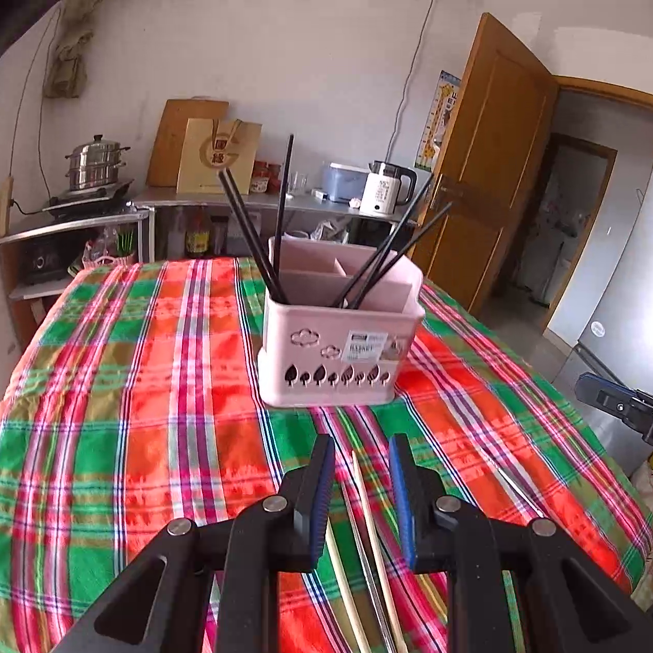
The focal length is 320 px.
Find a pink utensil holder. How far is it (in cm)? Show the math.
Position in the image: (338, 341)
Edges: (264, 319), (413, 339)
Apparent size = sqrt((413 - 264)^2 + (339 - 319)^2) = 150 px
Physical size ≈ 14.2 cm
Depth = focal length * physical size / apparent size = 320 * 14.2 / 150 = 30.3 cm
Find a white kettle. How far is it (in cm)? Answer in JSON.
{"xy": [387, 191], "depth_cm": 117.9}
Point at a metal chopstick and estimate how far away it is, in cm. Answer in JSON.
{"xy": [363, 557], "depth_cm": 20.2}
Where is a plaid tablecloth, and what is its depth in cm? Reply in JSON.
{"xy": [136, 413], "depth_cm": 23.8}
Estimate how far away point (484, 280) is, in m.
1.890
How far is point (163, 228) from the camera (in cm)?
110.2
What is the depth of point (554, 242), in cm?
324.8
